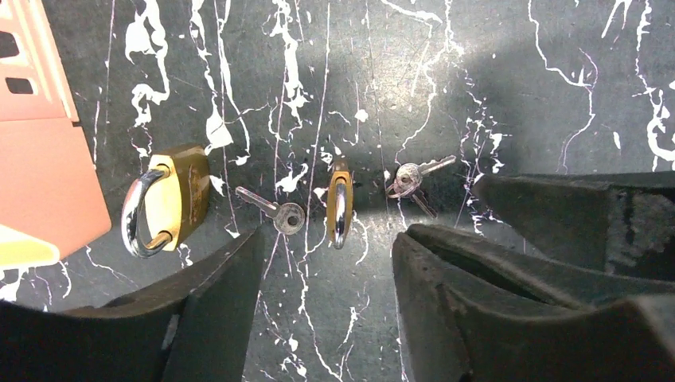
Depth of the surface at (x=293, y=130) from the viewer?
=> Roughly 190 millimetres.
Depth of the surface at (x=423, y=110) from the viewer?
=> Roughly 187 millimetres.
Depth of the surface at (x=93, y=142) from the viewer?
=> Roughly 193 millimetres.
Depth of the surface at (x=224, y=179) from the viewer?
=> Roughly 198 millimetres.
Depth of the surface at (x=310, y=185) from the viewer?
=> Roughly 199 millimetres.
